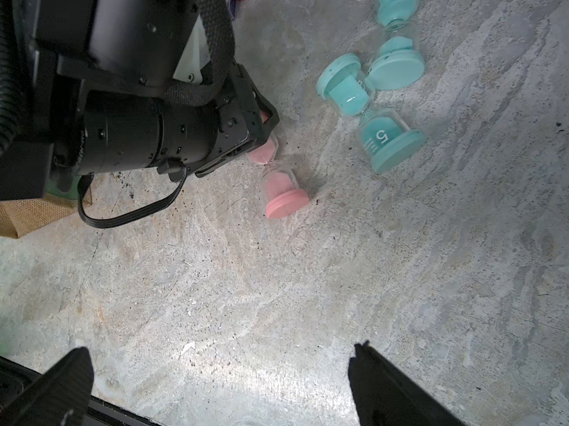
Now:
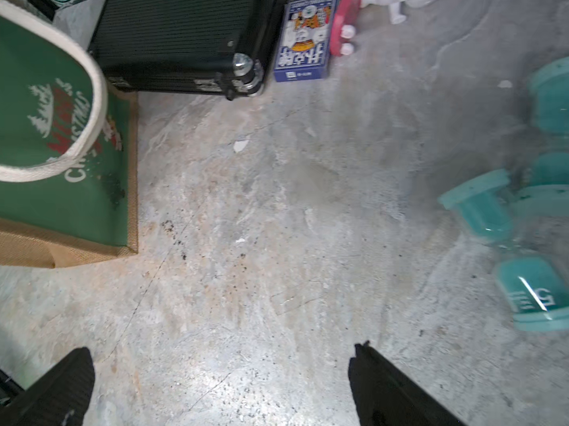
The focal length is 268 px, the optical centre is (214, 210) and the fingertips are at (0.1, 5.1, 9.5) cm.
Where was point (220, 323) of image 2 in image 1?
[166, 242]
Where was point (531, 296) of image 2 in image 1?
[375, 138]
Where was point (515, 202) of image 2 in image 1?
[366, 79]
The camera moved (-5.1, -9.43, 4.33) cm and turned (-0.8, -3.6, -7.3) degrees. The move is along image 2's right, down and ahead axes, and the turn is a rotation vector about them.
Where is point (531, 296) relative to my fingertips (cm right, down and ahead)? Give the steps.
In image 1: (375, 138)
Lens distortion: small, but non-square pixels can throw off triangulation
Estimated depth ≈ 18.0 cm
Right of the camera ≈ 21.4 cm
Down from the camera ≈ 5.5 cm
From the fingertips = (right, down, depth) - fingertips = (21.4, 5.5, 18.0) - (0.1, 5.1, 9.5) = (21.3, 0.4, 8.5) cm
Would closing now pinch that exact spot? no
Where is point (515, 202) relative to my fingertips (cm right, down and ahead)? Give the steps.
In image 1: (366, 79)
Lens distortion: small, but non-square pixels can throw off triangulation
Estimated depth ≈ 20.2 cm
Right of the camera ≈ 22.8 cm
Down from the camera ≈ -0.5 cm
From the fingertips = (right, down, depth) - fingertips = (22.8, -0.5, 20.2) - (0.1, 5.1, 9.5) = (22.7, -5.6, 10.7) cm
Would closing now pinch that exact spot? no
